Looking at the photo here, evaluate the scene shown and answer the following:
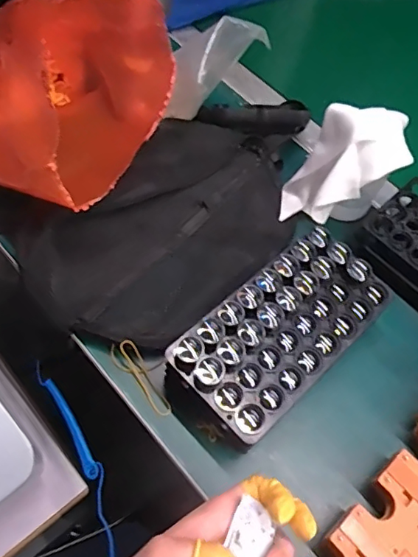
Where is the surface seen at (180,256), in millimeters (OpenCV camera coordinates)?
(-28, -22, 516)

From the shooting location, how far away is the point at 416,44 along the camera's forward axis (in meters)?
0.87

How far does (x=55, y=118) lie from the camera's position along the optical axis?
53.9cm

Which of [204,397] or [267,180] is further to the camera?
[267,180]

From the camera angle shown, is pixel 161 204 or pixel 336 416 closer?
pixel 336 416

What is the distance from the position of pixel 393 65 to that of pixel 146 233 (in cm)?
65.9

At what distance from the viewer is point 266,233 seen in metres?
0.53

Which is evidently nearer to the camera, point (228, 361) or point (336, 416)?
point (228, 361)

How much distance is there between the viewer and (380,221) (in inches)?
20.34

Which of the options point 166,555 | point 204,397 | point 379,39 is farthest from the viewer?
point 379,39

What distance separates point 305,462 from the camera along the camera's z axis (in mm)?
444

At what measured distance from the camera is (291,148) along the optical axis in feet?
1.91

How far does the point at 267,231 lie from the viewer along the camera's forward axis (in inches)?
21.05

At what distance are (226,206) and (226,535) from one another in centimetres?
31.8

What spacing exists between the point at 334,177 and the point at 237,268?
131 mm

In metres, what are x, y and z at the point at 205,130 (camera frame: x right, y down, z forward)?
(-0.004, -0.165, 0.567)

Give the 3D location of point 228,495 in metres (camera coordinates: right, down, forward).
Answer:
(0.013, 0.144, 0.341)

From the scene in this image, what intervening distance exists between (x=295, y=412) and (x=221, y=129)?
311mm

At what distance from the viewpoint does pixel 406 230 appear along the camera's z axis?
1.671 ft

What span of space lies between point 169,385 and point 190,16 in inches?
20.69

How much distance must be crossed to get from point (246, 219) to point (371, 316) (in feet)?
0.53

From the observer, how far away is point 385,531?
15.28 inches

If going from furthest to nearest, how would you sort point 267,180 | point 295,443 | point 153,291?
point 267,180, point 153,291, point 295,443
